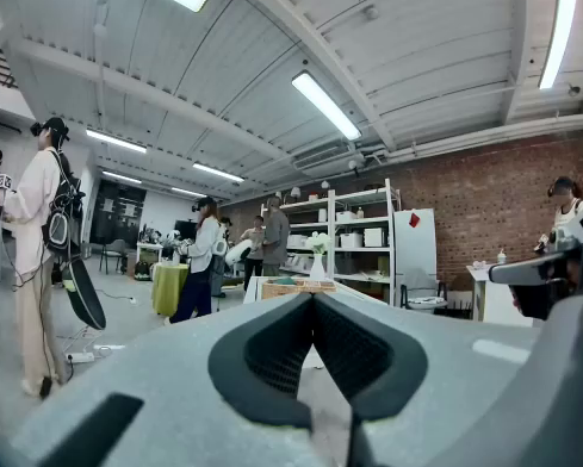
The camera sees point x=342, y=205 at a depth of 339.4 cm.
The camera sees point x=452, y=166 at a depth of 214.8 cm.
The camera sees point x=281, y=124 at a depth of 264.1 cm.
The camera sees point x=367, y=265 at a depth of 310.3 cm.
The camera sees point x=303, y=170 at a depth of 372.9 cm.
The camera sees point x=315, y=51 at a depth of 113.3 cm.
